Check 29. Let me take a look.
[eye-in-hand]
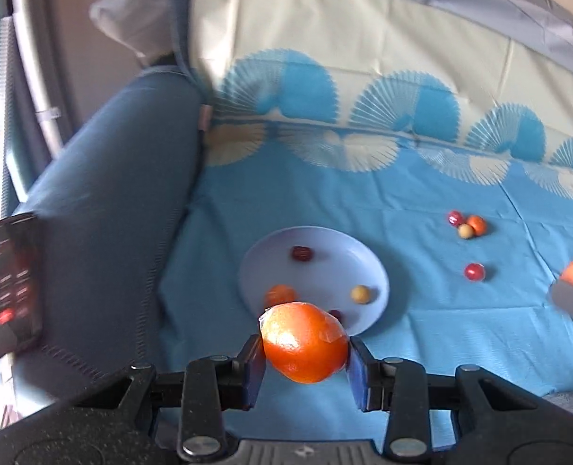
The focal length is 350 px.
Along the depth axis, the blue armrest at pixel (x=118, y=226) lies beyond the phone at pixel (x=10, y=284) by 0.129 m.
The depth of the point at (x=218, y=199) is 0.615 m.
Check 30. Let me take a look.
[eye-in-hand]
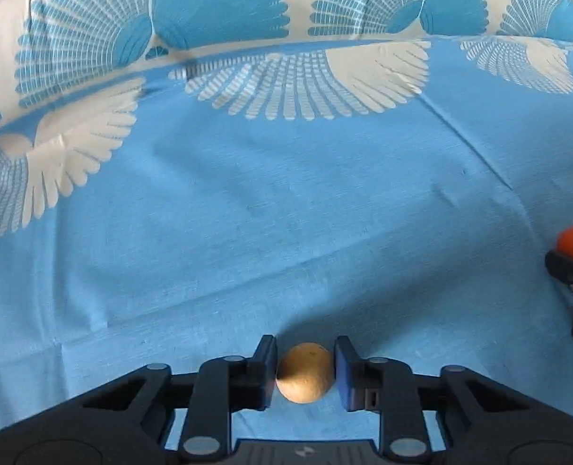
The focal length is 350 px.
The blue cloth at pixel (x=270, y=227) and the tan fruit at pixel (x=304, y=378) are 0.100 m apart.
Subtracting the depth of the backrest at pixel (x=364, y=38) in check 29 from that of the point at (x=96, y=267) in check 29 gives -0.332 m.
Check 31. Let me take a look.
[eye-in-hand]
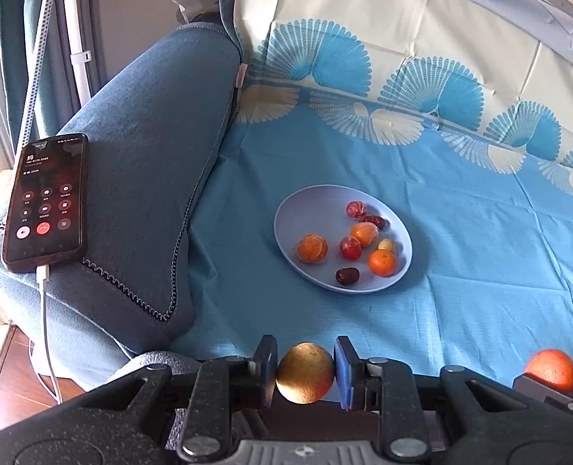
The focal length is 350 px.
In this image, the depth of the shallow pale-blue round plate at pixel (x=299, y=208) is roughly 0.521 m.
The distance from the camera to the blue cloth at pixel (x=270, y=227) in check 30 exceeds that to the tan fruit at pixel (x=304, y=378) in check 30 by 0.078 m.
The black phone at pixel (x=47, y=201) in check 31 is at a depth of 0.261 m.
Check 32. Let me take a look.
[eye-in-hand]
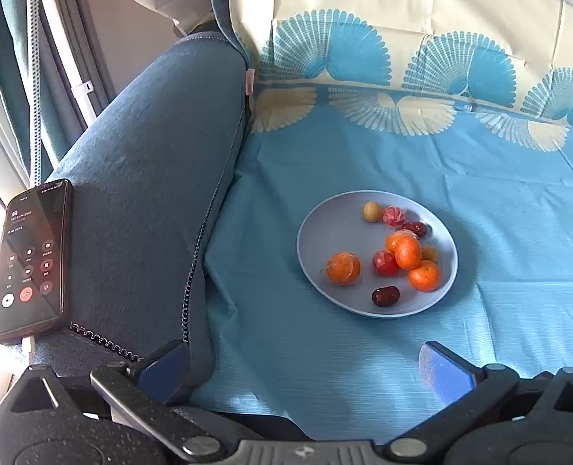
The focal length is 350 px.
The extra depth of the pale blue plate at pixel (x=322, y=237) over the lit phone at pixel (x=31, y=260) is 0.208 m.
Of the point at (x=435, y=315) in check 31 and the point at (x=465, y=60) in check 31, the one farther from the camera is the point at (x=465, y=60) in check 31.
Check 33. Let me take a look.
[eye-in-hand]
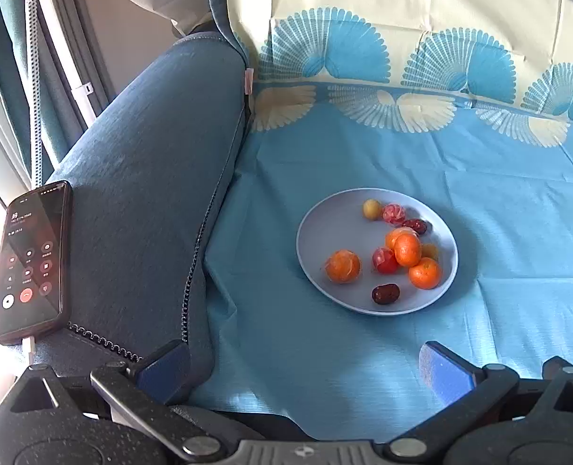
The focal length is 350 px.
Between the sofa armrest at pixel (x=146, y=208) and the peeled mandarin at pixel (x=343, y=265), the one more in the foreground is the sofa armrest.
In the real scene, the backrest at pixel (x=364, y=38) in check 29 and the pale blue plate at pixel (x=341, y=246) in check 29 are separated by 0.463 m, point to point.
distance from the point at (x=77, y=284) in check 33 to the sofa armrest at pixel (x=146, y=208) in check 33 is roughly 0.113 m
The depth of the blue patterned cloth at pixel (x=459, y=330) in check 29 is 0.436 m.
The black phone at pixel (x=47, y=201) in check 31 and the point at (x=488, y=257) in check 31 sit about 0.622 m from each other.
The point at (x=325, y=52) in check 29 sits 0.674 m from the camera.
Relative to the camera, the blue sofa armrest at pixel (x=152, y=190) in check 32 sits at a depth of 0.346 m.
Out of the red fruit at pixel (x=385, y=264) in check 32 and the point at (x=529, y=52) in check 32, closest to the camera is the red fruit at pixel (x=385, y=264) in check 32.
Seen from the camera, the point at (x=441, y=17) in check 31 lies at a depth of 0.629 m.
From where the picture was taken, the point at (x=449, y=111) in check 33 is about 0.655 m away.
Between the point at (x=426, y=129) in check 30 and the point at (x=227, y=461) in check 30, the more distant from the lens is the point at (x=426, y=129) in check 30.
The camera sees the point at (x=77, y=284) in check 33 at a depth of 0.244 m.
